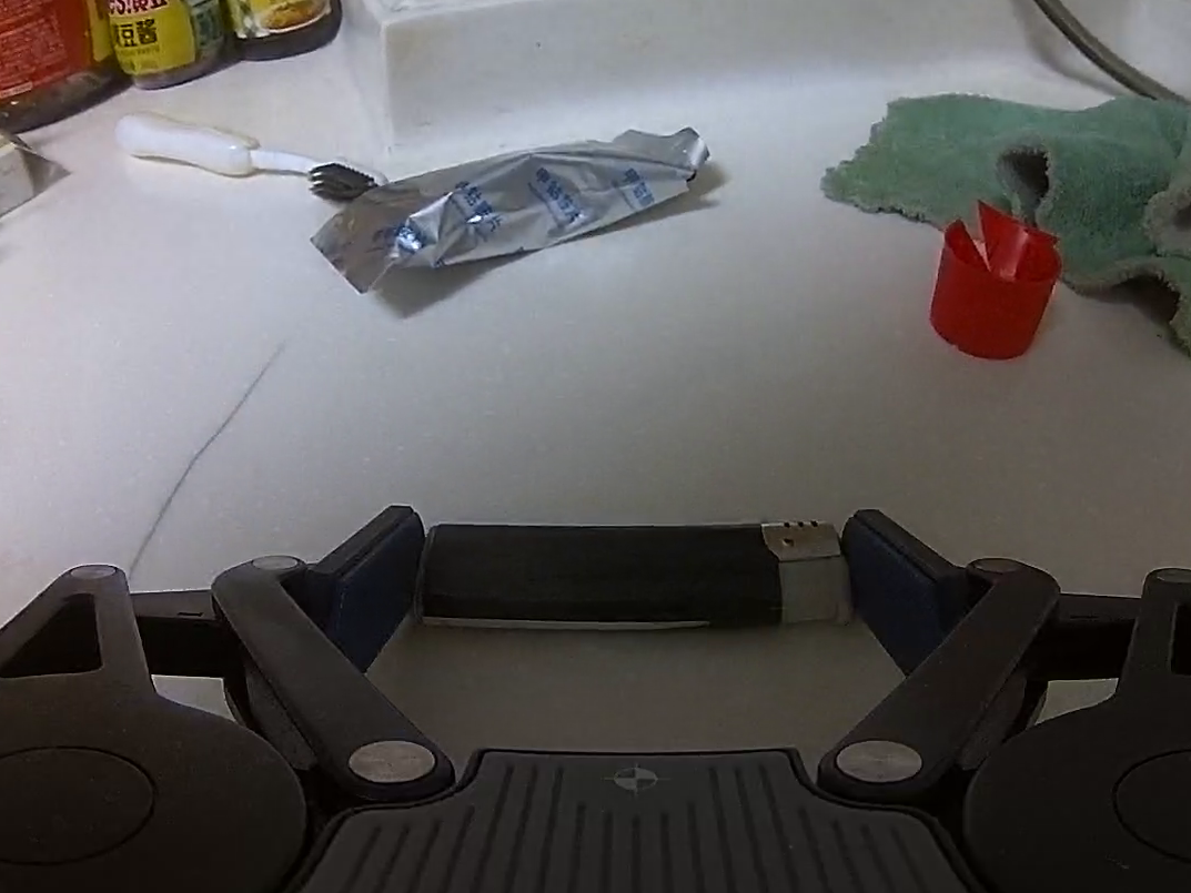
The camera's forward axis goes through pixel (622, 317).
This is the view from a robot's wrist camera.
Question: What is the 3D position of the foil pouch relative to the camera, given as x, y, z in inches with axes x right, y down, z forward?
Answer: (-1.4, -1.3, 9.9)

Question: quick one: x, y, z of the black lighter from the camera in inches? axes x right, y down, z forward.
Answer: (-0.1, 1.9, 5.9)

